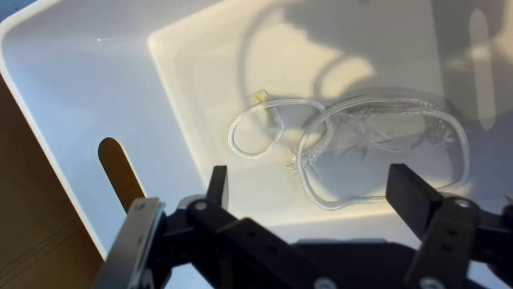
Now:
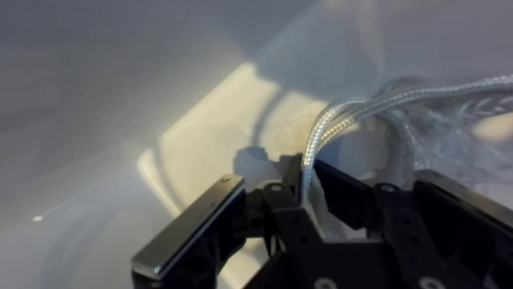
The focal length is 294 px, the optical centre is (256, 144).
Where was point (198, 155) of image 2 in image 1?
[187, 45]
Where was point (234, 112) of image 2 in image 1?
[214, 25]
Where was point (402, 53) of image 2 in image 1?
[307, 21]
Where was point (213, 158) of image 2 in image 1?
[195, 49]
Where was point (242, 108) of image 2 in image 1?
[219, 24]
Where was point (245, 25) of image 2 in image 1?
out of view
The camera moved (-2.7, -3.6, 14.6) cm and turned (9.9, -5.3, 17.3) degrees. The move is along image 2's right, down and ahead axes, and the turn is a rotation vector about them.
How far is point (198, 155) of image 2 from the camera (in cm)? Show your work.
Match in image 1: (187, 45)
Lens distortion: small
Corrected for the turn = (187, 45) rotated by (-9.9, 5.3, -17.3) degrees = (199, 119)
Shift in y = 119 - 155 = -36 px
Pixels from centre = 119 - 144 = -25 px
Depth = (focal length * move down - pixels from centre * move ahead) / shift = (294 * (-3.6) - (-25) * 14.6) / (-36) = (-1058.4 - (-365)) / (-36) = -693.4 / (-36) = 19.3 cm
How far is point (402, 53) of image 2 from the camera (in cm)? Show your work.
Match in image 1: (307, 21)
Lens distortion: small
Corrected for the turn = (307, 21) rotated by (-9.9, 5.3, -17.3) degrees = (301, 62)
Shift in x = 301 - 402 = -101 px
Pixels from centre = 301 - 256 = 45 px
Depth = (focal length * move right - pixels from centre * move ahead) / shift = (294 * (-2.7) - 45 * 14.6) / (-101) = (-793.8 - 657) / (-101) = -1450.8 / (-101) = 14.4 cm
